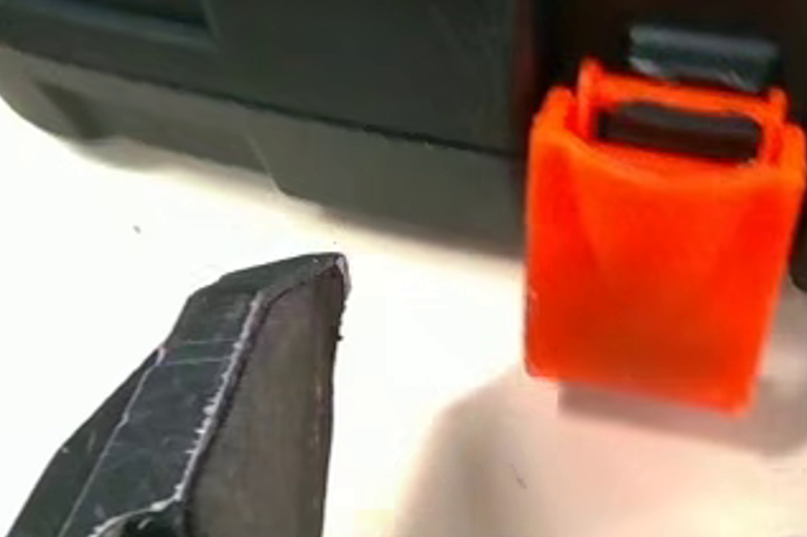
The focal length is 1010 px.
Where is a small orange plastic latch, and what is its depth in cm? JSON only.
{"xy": [658, 243], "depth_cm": 10.0}
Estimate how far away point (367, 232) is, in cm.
14.5
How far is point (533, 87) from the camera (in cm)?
10.5
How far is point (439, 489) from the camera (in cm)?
12.2
